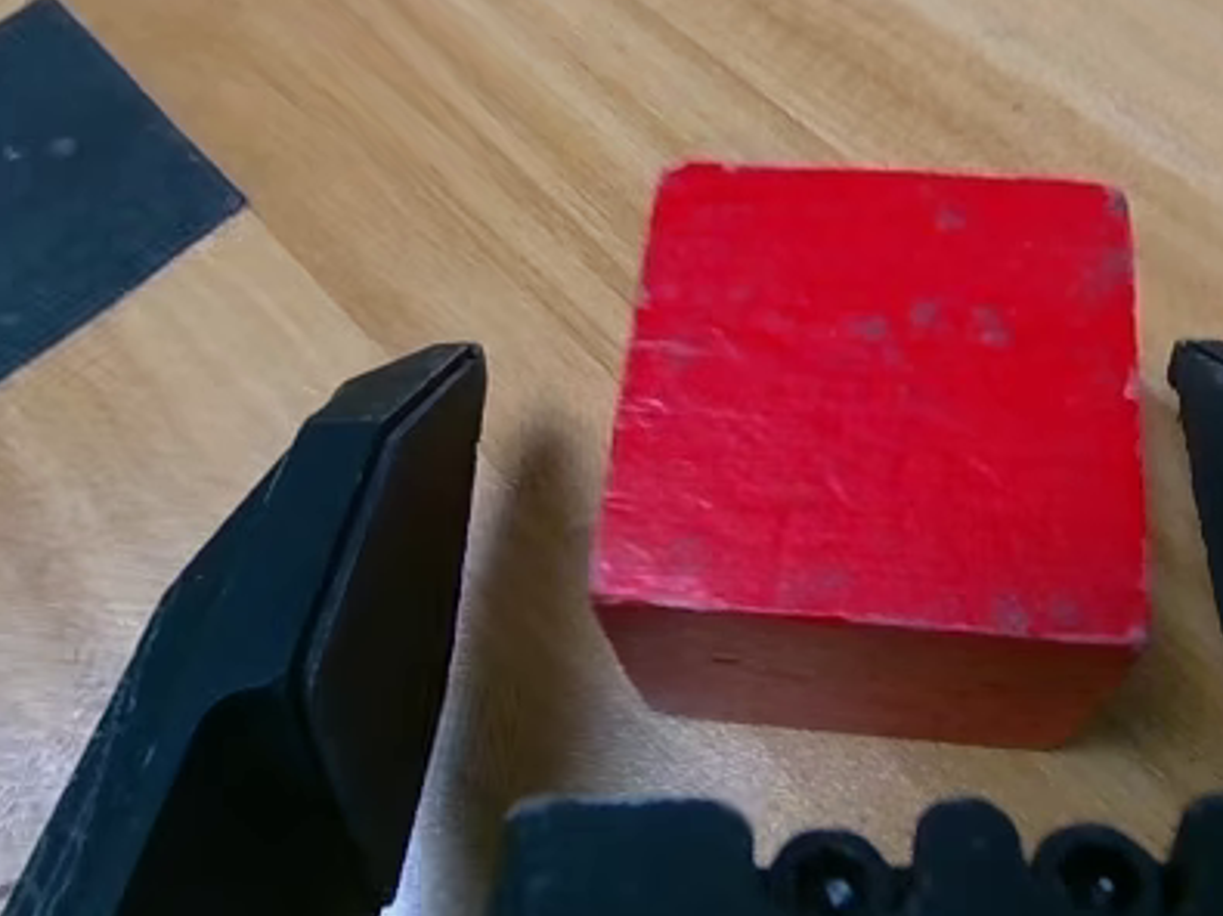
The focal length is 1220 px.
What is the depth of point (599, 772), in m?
0.12
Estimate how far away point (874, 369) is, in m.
0.09
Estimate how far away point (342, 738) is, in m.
0.08
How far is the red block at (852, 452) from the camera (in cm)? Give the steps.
True span: about 3.7 cm
Opposite edges: (611, 439), (1143, 469)
Span in the image = sqrt((1143 - 611)^2 + (469 - 439)^2) = 533 px
Depth = focal length * true span / span in the image = 1220 * 3.7 / 533 = 8.5 cm
